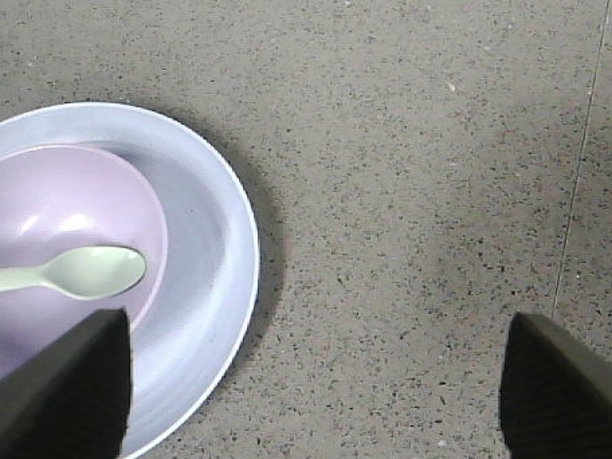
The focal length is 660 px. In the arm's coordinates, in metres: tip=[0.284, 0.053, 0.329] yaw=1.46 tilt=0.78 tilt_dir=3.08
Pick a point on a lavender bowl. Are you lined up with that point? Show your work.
Lavender bowl: at (42, 201)
Going straight down, the gripper lands at: (340, 440)
Gap right in the picture: about -0.184 m
Gap up in the picture: about 0.138 m
Picture right, in the arm's axes = (cos(yaw), sin(yaw)) = (cos(1.46), sin(1.46)) = (0.111, 0.994)
Picture up, in the arm's axes = (-sin(yaw), cos(yaw)) = (-0.994, 0.111)
Move = gap right * picture right + gap up * picture up = -0.184 * (0.111, 0.994) + 0.138 * (-0.994, 0.111) = (-0.158, -0.168) m
Goal = tip + move = (0.284, 0.053) + (-0.158, -0.168) = (0.126, -0.115) m
Distance to move = sqrt((-0.158)^2 + (-0.168)^2) = 0.231 m
Lined up (within 0.02 m)? 0.231 >= 0.02, so no
